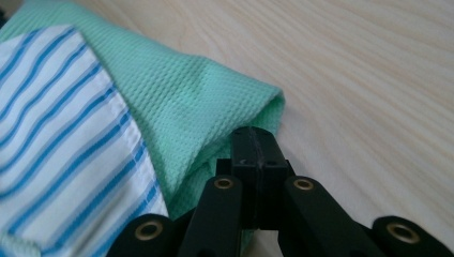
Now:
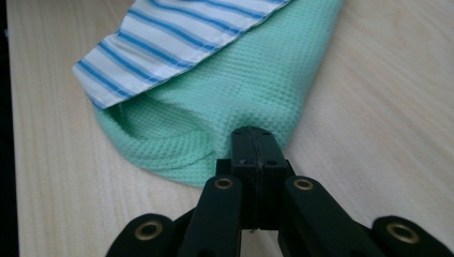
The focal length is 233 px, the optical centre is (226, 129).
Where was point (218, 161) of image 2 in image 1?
on the gripper
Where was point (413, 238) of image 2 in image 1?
on the gripper
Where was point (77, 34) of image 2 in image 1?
out of view
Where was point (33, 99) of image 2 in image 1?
out of view
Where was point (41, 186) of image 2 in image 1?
out of view
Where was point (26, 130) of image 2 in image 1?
out of view
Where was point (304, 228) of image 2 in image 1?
on the gripper
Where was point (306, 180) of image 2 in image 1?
on the gripper
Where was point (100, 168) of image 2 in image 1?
out of view
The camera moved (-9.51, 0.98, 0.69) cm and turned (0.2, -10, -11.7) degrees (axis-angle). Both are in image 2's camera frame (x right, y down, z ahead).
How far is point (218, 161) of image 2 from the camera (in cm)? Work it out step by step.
Same point in image 1: it moves with the camera, so can't triangulate
Depth by eye ≈ 8.4 cm
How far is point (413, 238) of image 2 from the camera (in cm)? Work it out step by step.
Same point in image 1: it moves with the camera, so can't triangulate
Depth by eye ≈ 5.3 cm
